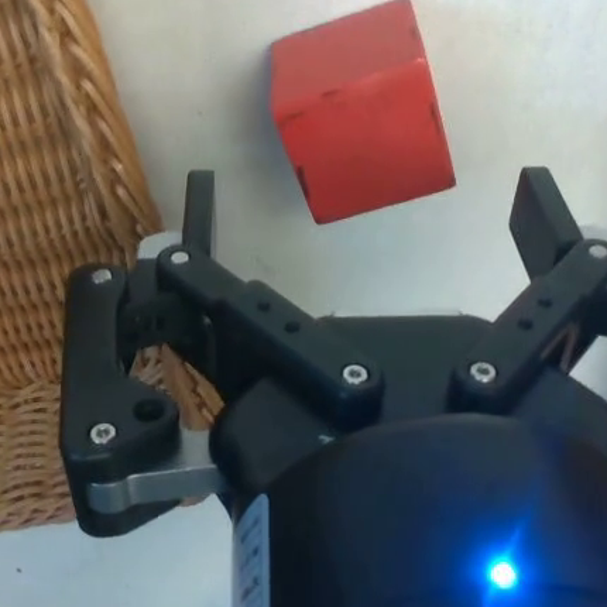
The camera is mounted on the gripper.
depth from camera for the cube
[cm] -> From the lens, the cube is about 25.8 centimeters away.
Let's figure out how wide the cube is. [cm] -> Measured across, the cube comes to 4.8 centimeters.
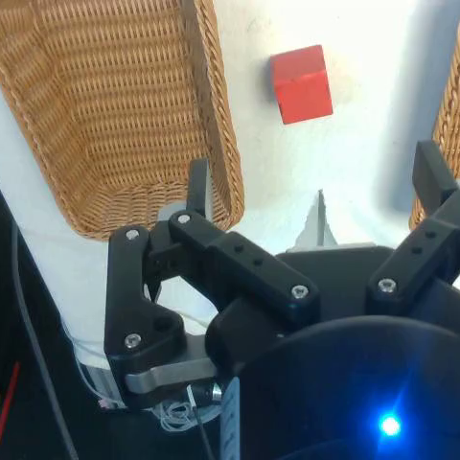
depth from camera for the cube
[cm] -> From the lens, the cube is about 52.1 centimeters away.
